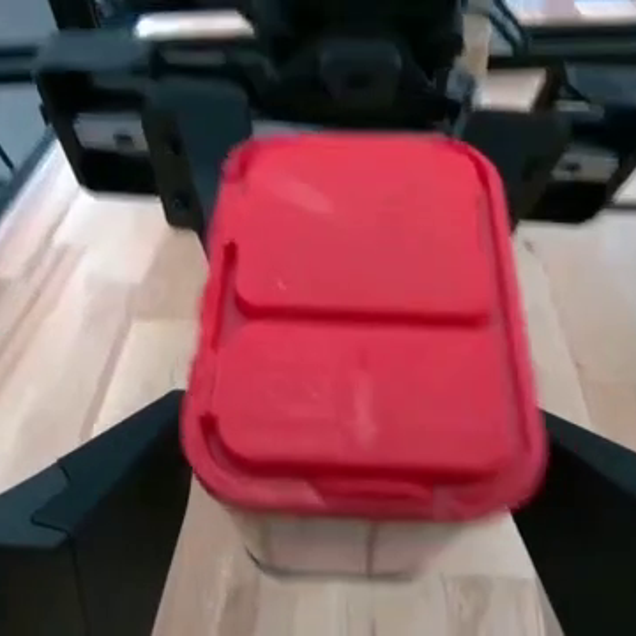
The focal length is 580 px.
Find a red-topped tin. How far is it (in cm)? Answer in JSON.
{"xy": [359, 417], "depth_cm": 7.3}
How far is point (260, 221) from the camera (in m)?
0.09
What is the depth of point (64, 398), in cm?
33.1
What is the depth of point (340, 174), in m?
0.09
